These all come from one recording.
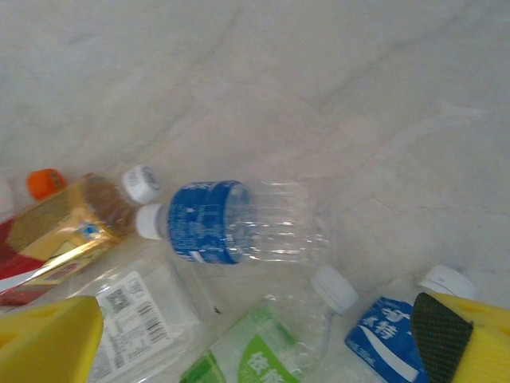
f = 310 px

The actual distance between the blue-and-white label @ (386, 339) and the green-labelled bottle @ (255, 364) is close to 86 millimetres.
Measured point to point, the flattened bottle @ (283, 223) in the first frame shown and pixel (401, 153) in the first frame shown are 112 millimetres apart.
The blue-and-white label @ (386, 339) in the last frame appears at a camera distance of 193 millimetres.
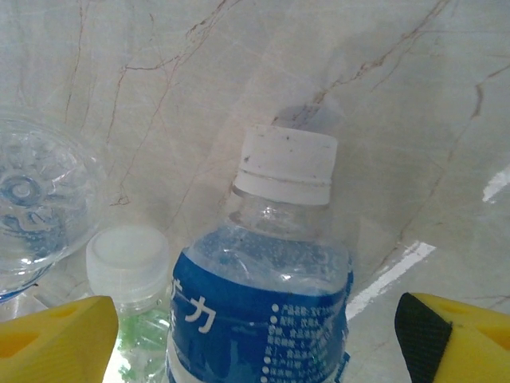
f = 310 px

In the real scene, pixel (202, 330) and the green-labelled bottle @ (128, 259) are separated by 51 millimetres, point to point.
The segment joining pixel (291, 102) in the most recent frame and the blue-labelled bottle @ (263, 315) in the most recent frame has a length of 73 millimetres.
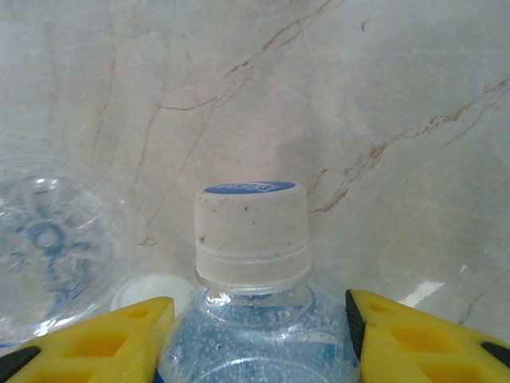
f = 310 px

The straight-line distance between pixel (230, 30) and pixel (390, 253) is 91 millimetres.
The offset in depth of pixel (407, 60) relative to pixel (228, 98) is -26 millimetres.
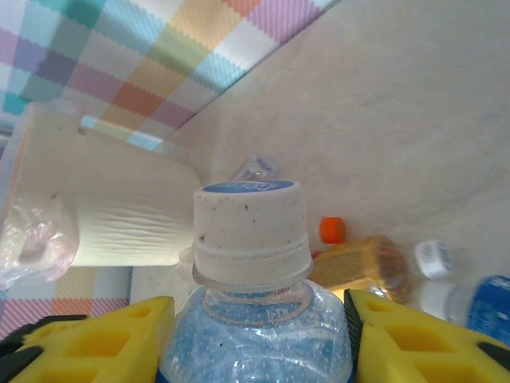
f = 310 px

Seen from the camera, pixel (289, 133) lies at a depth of 472 millimetres.
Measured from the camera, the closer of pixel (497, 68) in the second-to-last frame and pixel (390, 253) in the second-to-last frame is pixel (497, 68) in the second-to-last frame.
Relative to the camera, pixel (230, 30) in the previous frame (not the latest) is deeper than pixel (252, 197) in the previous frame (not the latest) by 29 millimetres.
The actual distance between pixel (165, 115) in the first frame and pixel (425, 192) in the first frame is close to 241 millimetres.
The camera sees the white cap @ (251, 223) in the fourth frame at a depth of 71 millimetres.
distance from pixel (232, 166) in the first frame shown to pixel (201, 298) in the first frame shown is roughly 119 millimetres
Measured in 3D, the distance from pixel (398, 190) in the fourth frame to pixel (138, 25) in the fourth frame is 460 millimetres.
